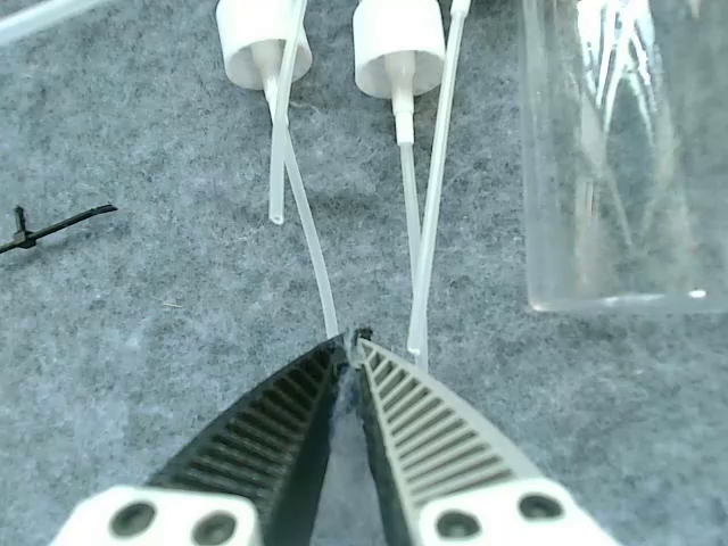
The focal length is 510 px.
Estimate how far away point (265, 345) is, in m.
0.14
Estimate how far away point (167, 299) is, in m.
0.15
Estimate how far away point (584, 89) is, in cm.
12.6
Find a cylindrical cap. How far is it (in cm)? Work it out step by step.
Location: (388, 25)
Edge pixels: (355, 49), (444, 49)
Apparent span = 444 − 355 = 89 px
Physical span ≈ 2.1 cm
Distance = focal length × physical span ÷ apparent span = 510 × 2.1 ÷ 89 = 12.0 cm
